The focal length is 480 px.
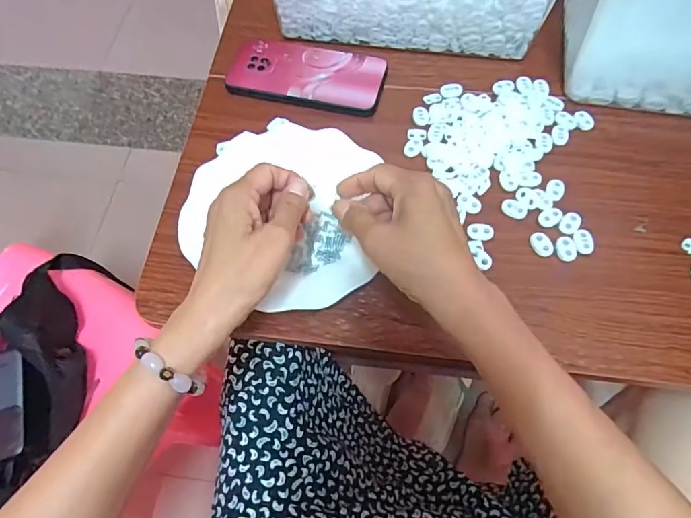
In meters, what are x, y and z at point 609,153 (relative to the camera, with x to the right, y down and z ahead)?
(0.255, -0.102, 0.472)

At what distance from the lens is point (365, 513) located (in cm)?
46.4

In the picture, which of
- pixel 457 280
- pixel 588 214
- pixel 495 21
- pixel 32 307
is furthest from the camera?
pixel 32 307

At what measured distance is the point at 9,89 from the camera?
4.158 feet

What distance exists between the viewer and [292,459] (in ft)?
1.50

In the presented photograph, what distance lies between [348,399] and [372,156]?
1.048ft

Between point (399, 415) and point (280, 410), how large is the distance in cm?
41.2

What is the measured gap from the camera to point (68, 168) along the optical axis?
3.520 feet

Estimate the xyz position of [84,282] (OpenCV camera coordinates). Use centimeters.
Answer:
(-37.0, 3.4, 65.9)

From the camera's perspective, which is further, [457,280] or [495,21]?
[495,21]

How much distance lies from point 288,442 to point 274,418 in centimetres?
2.6

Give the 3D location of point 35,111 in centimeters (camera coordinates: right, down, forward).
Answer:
(-82.9, -39.5, 123.9)

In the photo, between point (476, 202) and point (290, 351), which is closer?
point (476, 202)

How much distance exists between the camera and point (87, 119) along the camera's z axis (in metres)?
1.22

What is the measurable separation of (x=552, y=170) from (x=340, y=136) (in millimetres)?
203

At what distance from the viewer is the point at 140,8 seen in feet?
5.03

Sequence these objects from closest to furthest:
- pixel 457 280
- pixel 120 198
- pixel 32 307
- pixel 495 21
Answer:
pixel 457 280 < pixel 495 21 < pixel 32 307 < pixel 120 198

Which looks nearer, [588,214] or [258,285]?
[258,285]

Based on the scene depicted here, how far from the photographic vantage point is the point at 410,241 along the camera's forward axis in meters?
0.31

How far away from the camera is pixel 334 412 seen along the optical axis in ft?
1.84

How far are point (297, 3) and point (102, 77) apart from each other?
3.316 ft

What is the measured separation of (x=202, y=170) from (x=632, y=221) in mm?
392

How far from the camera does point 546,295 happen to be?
414mm
